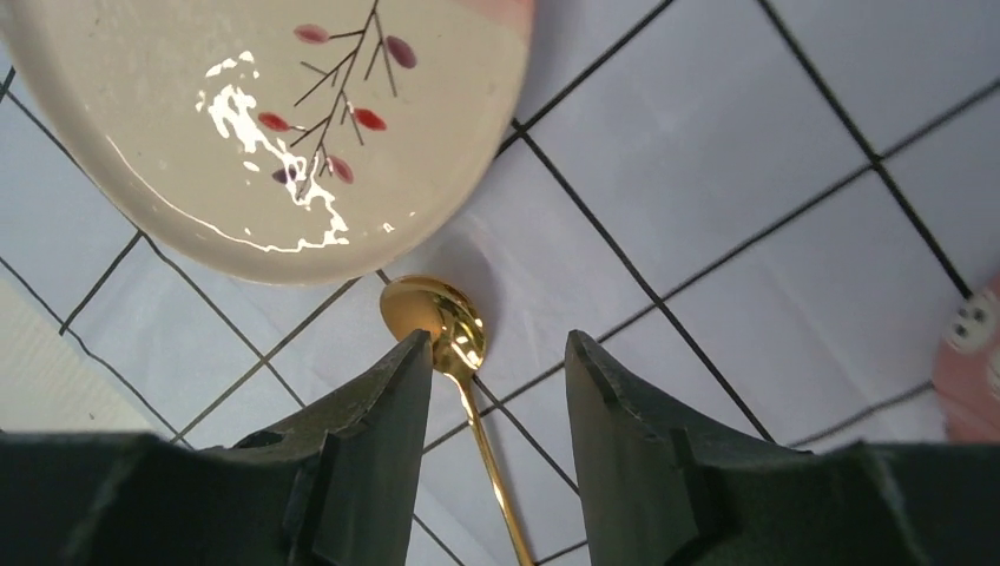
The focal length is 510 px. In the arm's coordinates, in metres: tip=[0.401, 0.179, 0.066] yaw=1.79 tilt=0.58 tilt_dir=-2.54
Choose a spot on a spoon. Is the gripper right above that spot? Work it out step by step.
Spoon: at (421, 303)
Where the gripper would land: (533, 277)
Offset right in the picture ≈ -0.041 m
Offset up in the picture ≈ -0.007 m
Picture right, in the arm's axes = (cos(yaw), sin(yaw)) = (cos(1.79), sin(1.79)) = (-0.217, 0.976)
Picture up, in the arm's axes = (-sin(yaw), cos(yaw)) = (-0.976, -0.217)
Move = offset right × picture right + offset up × picture up = -0.041 × (-0.217, 0.976) + (-0.007) × (-0.976, -0.217) = (0.016, -0.038) m
Target = tip + move = (0.401, 0.179) + (0.016, -0.038) = (0.417, 0.141) m
Distance to move = √(0.016² + (-0.038)²) = 0.041 m
Lined up (within 0.02 m)? 0.041 ≥ 0.02, so no
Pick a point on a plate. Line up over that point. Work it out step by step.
Plate: at (282, 129)
Where the gripper would land: (533, 277)
Offset right in the picture ≈ -0.097 m
Offset up in the picture ≈ 0.055 m
Picture right, in the arm's axes = (cos(yaw), sin(yaw)) = (cos(1.79), sin(1.79)) = (-0.217, 0.976)
Picture up, in the arm's axes = (-sin(yaw), cos(yaw)) = (-0.976, -0.217)
Move = offset right × picture right + offset up × picture up = -0.097 × (-0.217, 0.976) + 0.055 × (-0.976, -0.217) = (-0.033, -0.107) m
Target = tip + move = (0.401, 0.179) + (-0.033, -0.107) = (0.368, 0.072) m
Distance to move = √((-0.033)² + (-0.107)²) = 0.112 m
Already lined up (within 0.02 m)? 0.112 ≥ 0.02, so no
